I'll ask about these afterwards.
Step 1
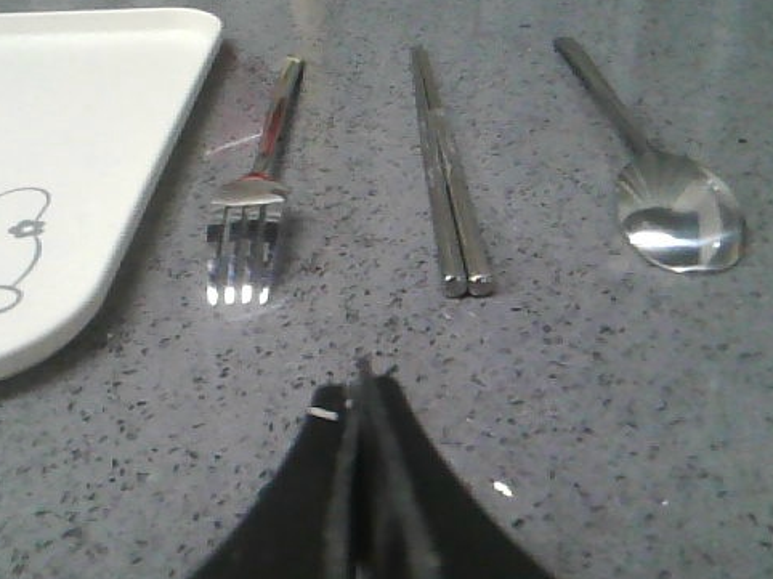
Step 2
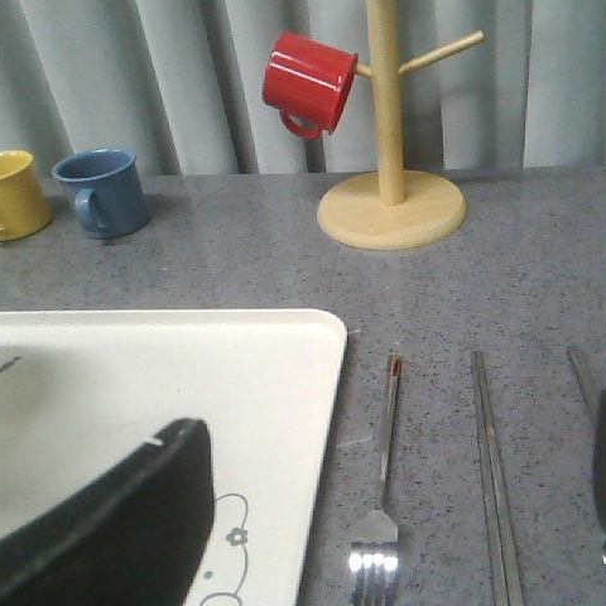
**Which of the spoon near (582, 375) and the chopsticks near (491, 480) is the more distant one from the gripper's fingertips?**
spoon

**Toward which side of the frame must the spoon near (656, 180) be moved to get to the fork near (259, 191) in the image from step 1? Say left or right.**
left

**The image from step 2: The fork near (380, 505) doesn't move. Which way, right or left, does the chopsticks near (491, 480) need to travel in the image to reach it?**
left

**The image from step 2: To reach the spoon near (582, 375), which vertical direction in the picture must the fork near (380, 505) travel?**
up

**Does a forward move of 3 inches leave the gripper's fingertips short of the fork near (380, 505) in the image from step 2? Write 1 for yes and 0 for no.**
1

